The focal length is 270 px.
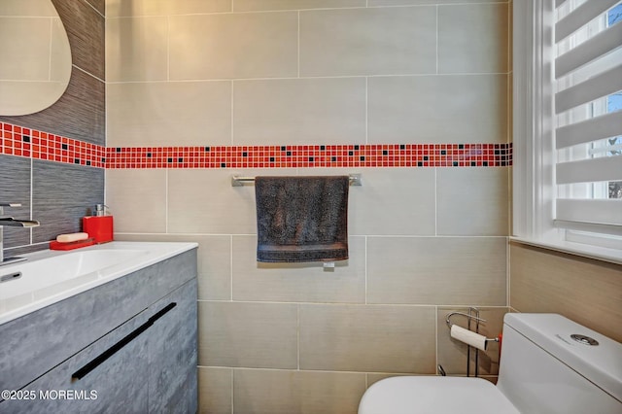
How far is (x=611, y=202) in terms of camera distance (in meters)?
0.83

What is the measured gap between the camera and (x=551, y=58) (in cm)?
104

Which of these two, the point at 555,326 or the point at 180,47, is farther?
the point at 180,47

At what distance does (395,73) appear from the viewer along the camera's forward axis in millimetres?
1209

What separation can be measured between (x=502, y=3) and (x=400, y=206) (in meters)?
0.98

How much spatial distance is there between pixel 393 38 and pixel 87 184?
1.49 meters

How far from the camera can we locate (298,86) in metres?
1.23

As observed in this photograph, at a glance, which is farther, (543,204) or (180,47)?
(180,47)

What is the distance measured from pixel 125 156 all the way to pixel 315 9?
1.11m

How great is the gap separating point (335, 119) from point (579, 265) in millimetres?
1009

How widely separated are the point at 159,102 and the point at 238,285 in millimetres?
925

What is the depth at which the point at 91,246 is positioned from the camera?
1.13 m

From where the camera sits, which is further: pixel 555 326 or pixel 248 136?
pixel 248 136

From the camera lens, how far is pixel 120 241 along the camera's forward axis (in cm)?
126

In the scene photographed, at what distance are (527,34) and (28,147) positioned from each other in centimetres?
193

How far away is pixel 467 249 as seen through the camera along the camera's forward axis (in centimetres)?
121

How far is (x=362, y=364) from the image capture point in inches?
47.9

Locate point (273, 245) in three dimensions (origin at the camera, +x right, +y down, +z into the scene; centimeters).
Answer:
(-16, 16, 116)

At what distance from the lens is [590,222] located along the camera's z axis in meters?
0.90

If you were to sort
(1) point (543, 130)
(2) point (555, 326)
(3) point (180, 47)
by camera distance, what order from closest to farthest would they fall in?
(2) point (555, 326), (1) point (543, 130), (3) point (180, 47)

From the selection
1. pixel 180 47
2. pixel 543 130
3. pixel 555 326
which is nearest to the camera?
pixel 555 326

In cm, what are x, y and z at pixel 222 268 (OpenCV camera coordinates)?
(-41, 28, 125)

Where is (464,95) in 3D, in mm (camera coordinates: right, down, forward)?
(675, -490, 1202)
